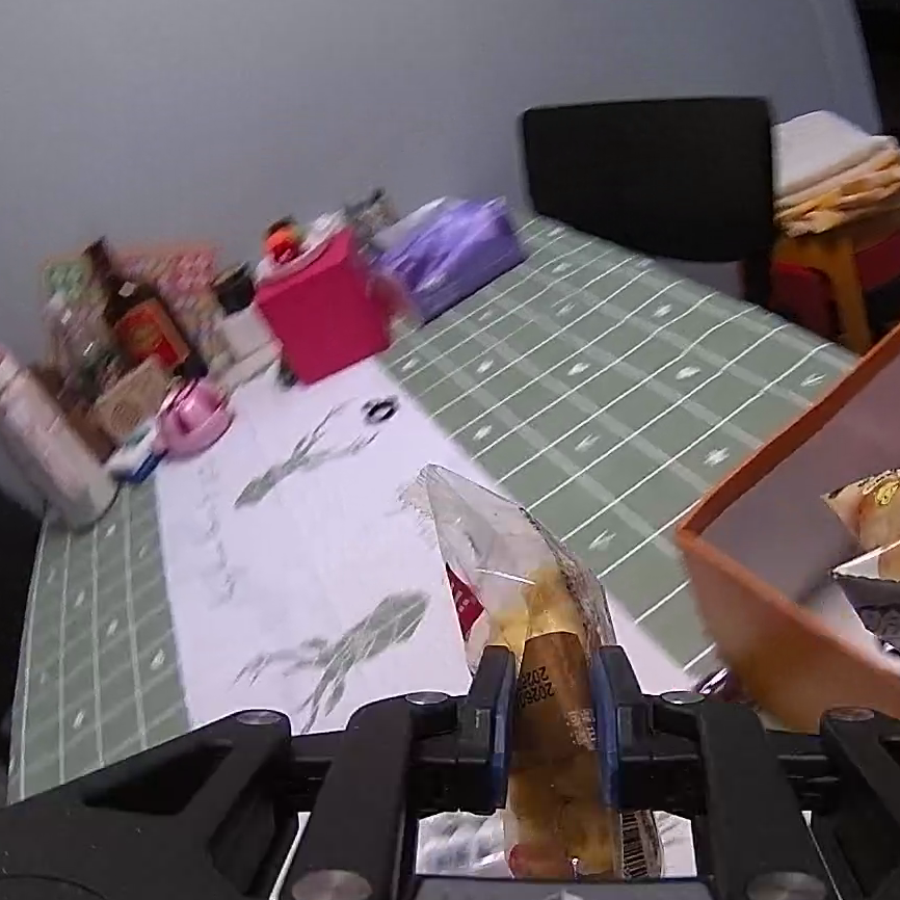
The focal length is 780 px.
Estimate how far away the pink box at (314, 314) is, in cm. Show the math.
Actual size ≈ 12.0 cm
Opposite edges: (276, 335), (374, 284)
Size in the image = √((374 - 276)² + (335 - 284)²) = 110 px
Distance = focal length × actual size / size in the image = 780 × 12.0 / 110 = 85.1 cm
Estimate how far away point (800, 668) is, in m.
0.286
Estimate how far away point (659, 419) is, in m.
0.567
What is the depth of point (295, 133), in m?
0.959
